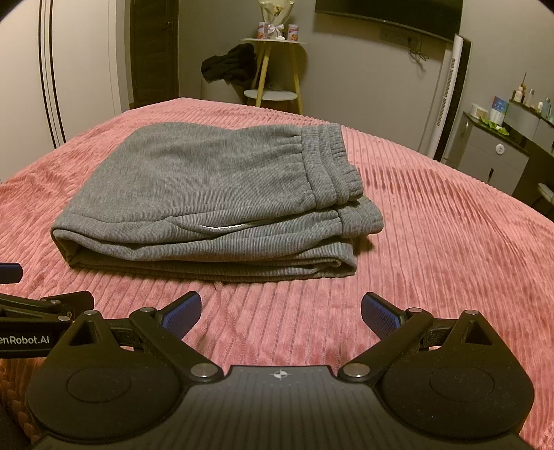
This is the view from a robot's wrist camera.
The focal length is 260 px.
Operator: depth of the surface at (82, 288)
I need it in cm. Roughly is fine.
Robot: approximately 19cm
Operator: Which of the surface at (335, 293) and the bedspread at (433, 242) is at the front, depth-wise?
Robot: the surface at (335, 293)
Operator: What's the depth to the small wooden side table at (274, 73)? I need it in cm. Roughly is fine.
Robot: approximately 174cm
